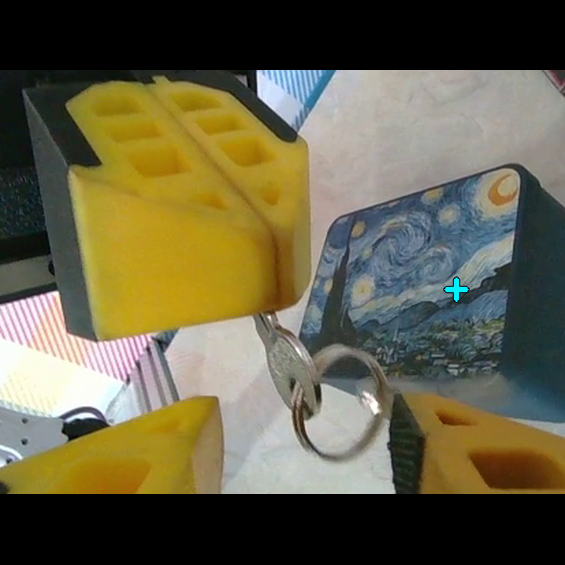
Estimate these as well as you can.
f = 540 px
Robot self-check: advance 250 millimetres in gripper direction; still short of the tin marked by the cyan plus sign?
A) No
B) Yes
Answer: A
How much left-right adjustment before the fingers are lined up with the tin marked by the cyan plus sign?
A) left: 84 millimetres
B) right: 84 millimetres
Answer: B
